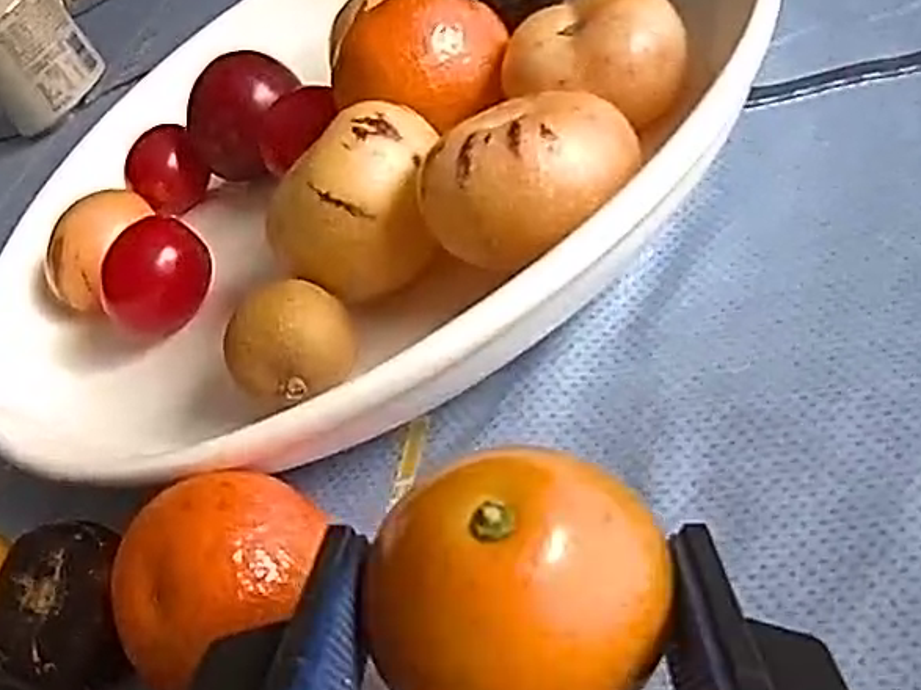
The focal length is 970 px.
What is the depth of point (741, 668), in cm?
8.8
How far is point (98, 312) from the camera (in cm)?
28.2
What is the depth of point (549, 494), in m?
0.106
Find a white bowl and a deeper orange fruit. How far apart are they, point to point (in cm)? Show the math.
White bowl: at (96, 405), depth ≈ 24.5 cm
Deeper orange fruit: at (427, 50), depth ≈ 22.4 cm
Gap across the image ≈ 12.8 cm
Depth gap = 24.5 - 22.4 = 2.1 cm
Total distance = √(gap across the image² + depth gap²) = √(12.8² + 2.1²) = 13.0 cm
